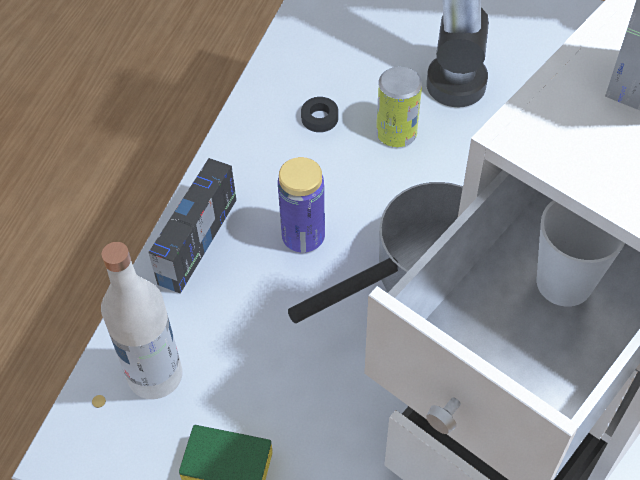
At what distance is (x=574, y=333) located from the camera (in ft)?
3.289

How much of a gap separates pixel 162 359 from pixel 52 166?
133.0 cm

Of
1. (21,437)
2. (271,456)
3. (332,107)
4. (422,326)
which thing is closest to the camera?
(422,326)

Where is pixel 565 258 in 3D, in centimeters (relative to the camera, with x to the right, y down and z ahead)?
(22.9, 1.7, 93.7)

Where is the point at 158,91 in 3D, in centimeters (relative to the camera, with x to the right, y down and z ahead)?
(-42.2, -38.8, 262.6)

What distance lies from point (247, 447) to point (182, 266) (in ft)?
0.942

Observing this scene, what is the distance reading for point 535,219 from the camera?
108.2 centimetres

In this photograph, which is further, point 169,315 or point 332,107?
point 332,107

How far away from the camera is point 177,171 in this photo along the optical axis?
2.475m

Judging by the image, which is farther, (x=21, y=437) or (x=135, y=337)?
(x=21, y=437)

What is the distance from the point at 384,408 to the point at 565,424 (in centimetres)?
57.4

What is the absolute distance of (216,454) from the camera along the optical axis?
50.22 inches

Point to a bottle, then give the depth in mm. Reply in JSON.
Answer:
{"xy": [139, 327], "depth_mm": 1206}

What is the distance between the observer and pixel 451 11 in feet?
4.950

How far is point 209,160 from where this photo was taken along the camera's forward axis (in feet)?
4.859

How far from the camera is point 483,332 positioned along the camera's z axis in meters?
1.005

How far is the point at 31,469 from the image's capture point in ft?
4.287

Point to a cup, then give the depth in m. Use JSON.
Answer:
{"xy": [576, 241], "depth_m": 1.022}

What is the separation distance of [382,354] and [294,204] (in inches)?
19.63
